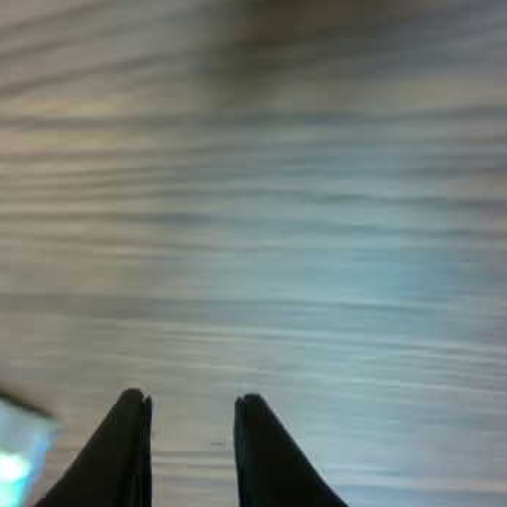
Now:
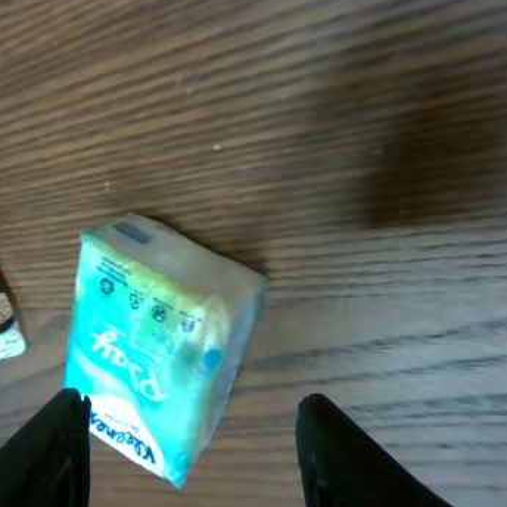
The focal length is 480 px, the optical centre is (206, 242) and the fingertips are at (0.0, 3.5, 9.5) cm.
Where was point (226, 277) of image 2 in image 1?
[25, 431]
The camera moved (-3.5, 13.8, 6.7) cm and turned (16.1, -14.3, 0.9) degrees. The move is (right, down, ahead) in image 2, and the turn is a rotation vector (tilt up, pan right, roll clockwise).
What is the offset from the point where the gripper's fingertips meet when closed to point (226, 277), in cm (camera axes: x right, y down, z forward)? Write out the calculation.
Match in image 1: (25, 431)
Lens distortion: small
Corrected for the turn = (25, 431) rotated by (-16.1, 14.3, -0.9) degrees = (139, 594)
Shift in y = 594 - 277 = 317 px
Pixels from centre = 594 - 242 = 352 px
Depth = (focal length * move down - pixels from centre * move ahead) / shift = (480 * 13.8 - 352 * 6.7) / 317 = (6624 - 2358.4) / 317 = 4265.6 / 317 = 13.5 cm
Right of the camera = (x - centre x) * depth / focal length = (226 - 206) * 13.5 / 480 = 0.6 cm
Down from the camera = (y - centre y) * depth / focal length = (277 - 242) * 13.5 / 480 = 1.0 cm
From the fingertips = (right, down, depth) - fingertips = (0.6, 1.0, 13.5) - (0.0, 3.5, 9.5) = (0.6, -2.5, 4.0) cm
Between the fingers? no
